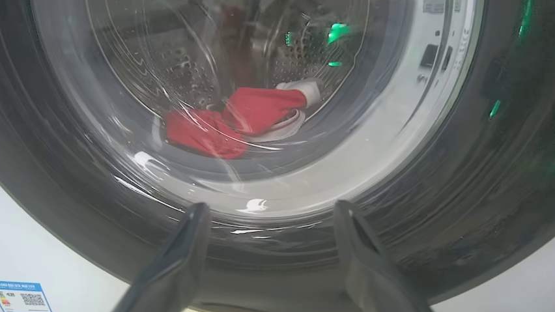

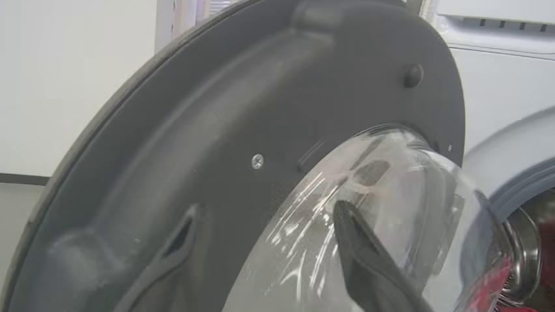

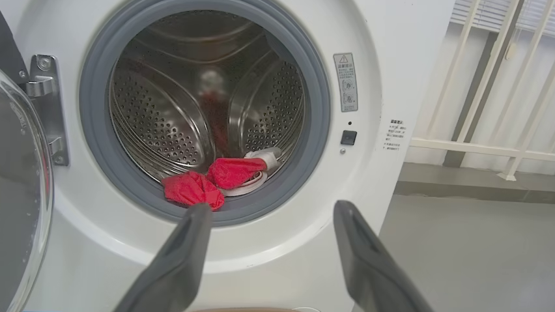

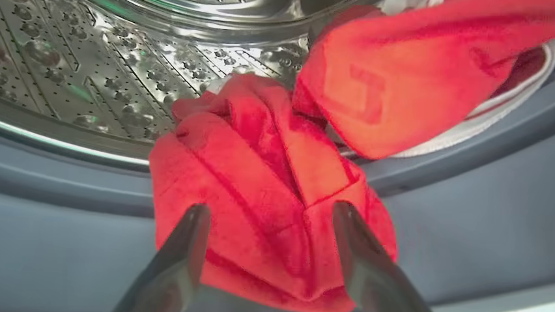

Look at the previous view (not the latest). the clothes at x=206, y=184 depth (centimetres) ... 52
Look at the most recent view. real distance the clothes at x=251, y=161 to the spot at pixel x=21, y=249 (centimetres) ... 11
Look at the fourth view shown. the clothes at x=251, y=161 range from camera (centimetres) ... 14
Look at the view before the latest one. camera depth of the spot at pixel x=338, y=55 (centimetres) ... 42
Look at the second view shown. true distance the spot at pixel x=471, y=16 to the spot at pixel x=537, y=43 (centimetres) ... 8
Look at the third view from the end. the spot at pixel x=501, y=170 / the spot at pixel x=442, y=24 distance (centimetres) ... 20
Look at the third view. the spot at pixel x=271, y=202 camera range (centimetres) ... 50
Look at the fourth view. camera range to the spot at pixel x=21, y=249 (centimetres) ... 13
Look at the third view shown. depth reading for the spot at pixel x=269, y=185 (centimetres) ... 52
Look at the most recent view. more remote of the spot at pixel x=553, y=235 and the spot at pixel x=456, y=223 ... spot at pixel x=456, y=223
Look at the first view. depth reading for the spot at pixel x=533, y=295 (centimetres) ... 65
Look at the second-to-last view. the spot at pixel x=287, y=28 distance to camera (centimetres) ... 40
